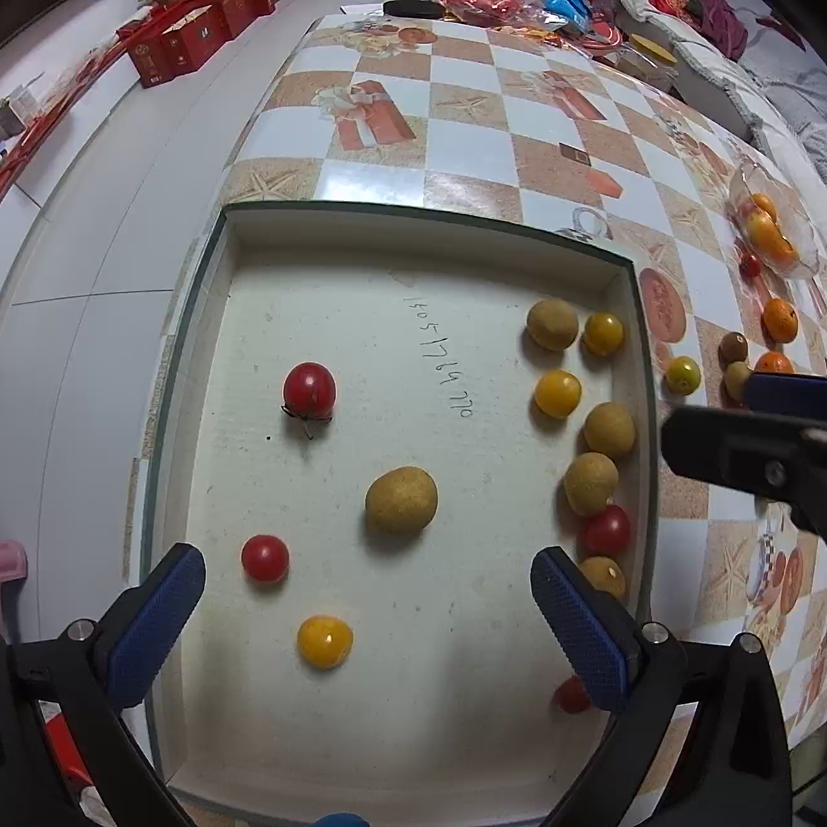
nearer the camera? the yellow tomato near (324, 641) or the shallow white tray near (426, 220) yellow tomato
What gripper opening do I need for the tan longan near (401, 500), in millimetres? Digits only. 27
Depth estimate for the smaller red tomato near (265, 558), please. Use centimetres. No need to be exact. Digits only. 14
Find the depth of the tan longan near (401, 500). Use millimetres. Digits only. 141
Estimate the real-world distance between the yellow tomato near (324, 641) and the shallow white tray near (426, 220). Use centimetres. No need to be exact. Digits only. 19
